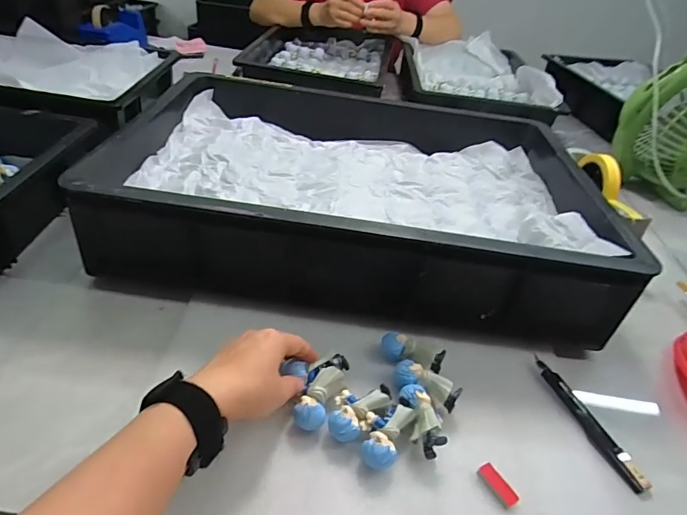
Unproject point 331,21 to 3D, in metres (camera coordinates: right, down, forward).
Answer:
(-0.029, -0.569, 1.083)

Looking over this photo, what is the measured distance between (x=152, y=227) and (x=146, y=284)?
77 millimetres

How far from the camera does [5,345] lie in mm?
420

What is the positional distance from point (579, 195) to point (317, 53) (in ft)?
2.662

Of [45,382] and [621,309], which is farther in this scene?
[621,309]

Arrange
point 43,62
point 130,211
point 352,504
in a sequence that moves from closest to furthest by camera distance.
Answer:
point 352,504 < point 130,211 < point 43,62

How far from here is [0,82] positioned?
0.676 metres

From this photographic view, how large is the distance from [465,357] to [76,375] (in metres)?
0.375

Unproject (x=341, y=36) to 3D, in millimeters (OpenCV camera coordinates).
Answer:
(-6, -595, 1212)

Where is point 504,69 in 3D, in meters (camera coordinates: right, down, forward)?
(0.419, -0.489, 1.189)

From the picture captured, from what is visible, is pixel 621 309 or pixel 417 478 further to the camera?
pixel 621 309

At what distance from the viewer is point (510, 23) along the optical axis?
1484 millimetres

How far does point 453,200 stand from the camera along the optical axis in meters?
0.629

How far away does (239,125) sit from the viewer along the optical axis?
2.338 feet

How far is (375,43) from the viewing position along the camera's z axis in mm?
1212

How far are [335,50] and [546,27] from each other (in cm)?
64.6

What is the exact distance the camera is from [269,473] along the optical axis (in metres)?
0.361

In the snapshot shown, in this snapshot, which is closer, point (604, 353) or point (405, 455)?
point (405, 455)

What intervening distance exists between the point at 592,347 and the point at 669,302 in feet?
0.735

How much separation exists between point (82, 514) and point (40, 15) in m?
1.010

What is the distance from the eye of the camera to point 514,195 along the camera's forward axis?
0.652m

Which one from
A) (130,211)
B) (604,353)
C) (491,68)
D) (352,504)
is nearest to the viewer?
(352,504)

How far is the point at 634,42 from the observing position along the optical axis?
1137mm
